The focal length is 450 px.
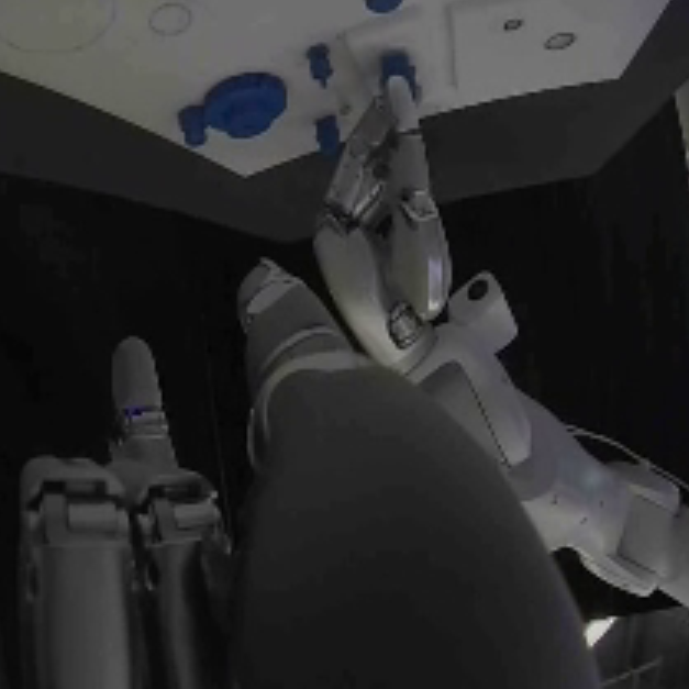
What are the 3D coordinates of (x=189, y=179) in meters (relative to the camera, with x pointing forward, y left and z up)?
(0.442, 0.159, 0.144)

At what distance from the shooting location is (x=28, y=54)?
0.18 meters

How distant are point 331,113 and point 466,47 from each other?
5.06 inches

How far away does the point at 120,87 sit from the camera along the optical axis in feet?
0.81

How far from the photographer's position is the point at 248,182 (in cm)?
49.7

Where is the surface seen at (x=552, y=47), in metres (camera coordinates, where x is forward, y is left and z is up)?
(0.292, -0.158, 0.175)

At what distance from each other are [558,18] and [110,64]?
11.11 inches

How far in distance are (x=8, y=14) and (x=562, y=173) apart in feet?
2.36

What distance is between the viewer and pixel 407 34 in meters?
0.27

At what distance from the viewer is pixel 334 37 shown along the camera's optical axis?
26.5cm

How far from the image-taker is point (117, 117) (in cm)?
27.9

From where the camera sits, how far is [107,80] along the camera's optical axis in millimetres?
234

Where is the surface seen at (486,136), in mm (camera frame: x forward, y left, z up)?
(490, -167, 191)

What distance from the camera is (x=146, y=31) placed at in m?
0.21

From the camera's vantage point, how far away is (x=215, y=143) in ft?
1.21

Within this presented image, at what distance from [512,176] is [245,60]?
20.13 inches
